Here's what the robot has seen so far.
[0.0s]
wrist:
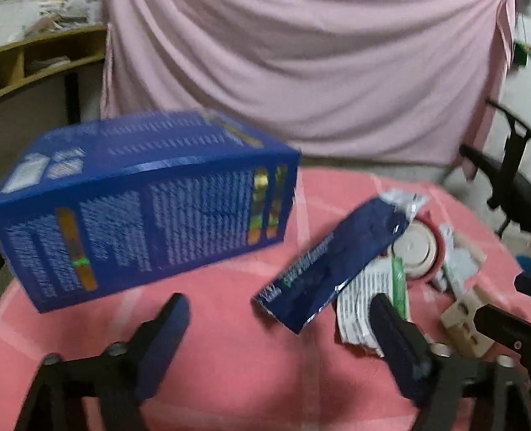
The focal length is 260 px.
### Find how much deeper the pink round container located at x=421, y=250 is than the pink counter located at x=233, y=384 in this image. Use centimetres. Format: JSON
{"answer_cm": 6}

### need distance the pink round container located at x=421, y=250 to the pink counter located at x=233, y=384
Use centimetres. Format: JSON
{"answer_cm": 16}

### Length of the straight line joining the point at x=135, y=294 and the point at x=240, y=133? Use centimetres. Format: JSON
{"answer_cm": 12}

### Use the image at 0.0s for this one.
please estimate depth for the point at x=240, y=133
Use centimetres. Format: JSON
{"answer_cm": 17}

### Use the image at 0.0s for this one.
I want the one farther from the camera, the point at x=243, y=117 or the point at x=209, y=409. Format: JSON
{"answer": "point at x=243, y=117"}

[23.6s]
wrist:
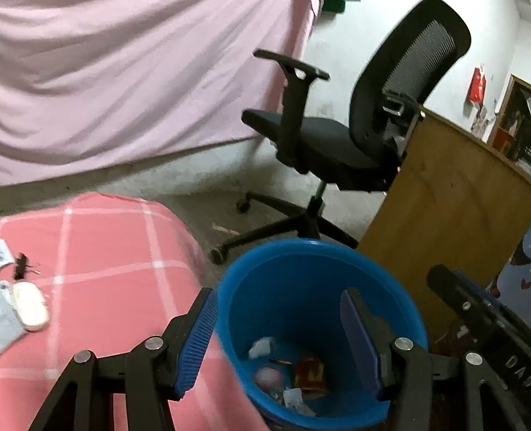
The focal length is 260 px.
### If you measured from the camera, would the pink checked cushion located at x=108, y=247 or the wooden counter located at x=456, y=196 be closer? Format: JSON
{"answer": "pink checked cushion"}

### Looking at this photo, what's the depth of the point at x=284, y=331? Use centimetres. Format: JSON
{"answer_cm": 45}

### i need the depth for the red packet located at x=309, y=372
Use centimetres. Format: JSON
{"answer_cm": 43}

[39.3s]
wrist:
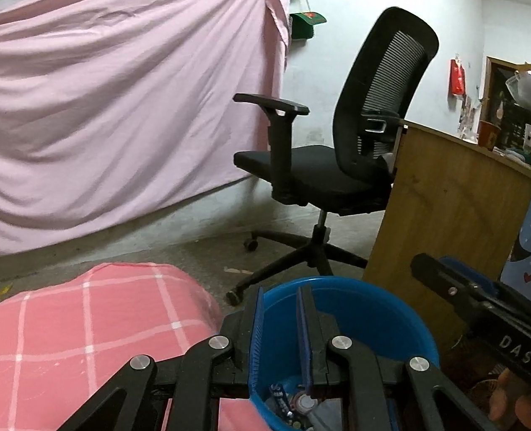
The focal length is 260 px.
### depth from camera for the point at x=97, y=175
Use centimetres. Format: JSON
{"answer_cm": 83}

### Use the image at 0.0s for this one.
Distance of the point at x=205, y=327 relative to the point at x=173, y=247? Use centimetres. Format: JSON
{"answer_cm": 5}

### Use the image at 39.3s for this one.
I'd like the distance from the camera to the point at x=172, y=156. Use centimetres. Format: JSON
{"answer_cm": 98}

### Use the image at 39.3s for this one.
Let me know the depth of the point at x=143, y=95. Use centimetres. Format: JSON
{"answer_cm": 81}

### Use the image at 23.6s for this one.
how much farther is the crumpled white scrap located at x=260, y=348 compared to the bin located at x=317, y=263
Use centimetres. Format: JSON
{"answer_cm": 8}

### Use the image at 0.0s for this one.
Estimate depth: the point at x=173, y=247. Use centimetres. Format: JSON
{"answer_cm": 14}

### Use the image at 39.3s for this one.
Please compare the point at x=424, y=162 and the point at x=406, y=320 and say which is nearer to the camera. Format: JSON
{"answer": "point at x=406, y=320"}

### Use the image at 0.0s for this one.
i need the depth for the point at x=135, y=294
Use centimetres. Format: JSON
{"answer_cm": 13}

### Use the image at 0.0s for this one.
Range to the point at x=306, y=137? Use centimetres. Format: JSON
{"answer_cm": 101}

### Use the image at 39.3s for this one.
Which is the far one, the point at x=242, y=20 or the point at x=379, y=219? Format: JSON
{"answer": "point at x=379, y=219"}

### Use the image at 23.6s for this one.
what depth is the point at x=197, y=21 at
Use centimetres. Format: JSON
{"answer_cm": 73}

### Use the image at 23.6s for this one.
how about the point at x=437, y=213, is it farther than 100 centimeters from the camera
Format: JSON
{"answer": false}

